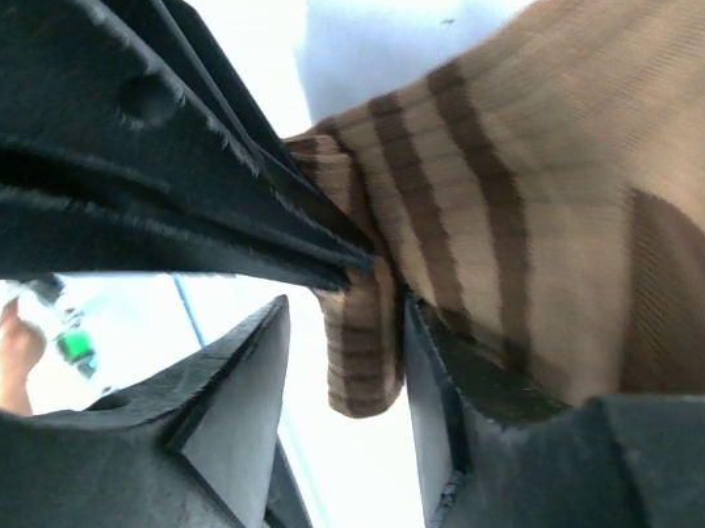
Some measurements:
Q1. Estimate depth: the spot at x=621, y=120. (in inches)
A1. 3.1

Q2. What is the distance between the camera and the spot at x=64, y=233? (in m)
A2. 0.077

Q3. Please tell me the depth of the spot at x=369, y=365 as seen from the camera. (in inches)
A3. 5.6

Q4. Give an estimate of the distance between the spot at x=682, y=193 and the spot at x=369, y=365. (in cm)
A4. 8.8

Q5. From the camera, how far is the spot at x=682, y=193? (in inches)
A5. 3.1

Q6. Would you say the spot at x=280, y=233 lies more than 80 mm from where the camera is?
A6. Yes.

